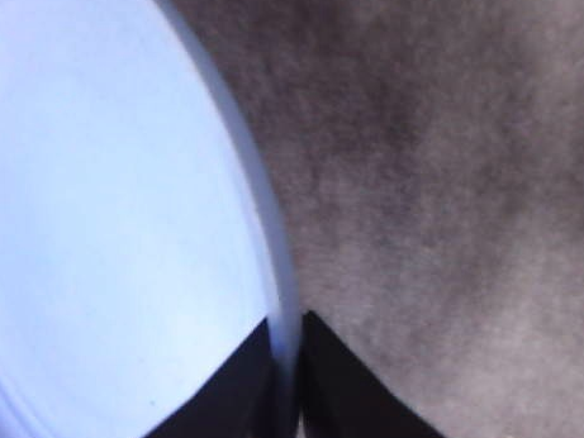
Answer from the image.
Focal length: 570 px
Question: I'd like the distance from the camera to the point at (248, 161). I need it in mm. Leave out the unit.
Answer: 97

Question: Along the viewing direction, how far away is the point at (490, 361)? I need it in mm. Leave out the unit.
Answer: 168

Question: Next: the point at (280, 412) or the point at (118, 342), which is closer to the camera?
Answer: point at (280, 412)

Question: I want to know how far the point at (354, 262) is from the camera. I need it in mm. Leave out the unit.
Answer: 186

Question: how far away is the point at (423, 395) from the camera in this shot
I need it in mm. Leave out the unit.
Answer: 179

Question: quick q: the point at (44, 81) under 70 mm from the cam?
Answer: No.

Question: What is the true 3D distance from the point at (44, 81) to the point at (248, 161)? I need it in mm. Leave out the unit.
Answer: 95

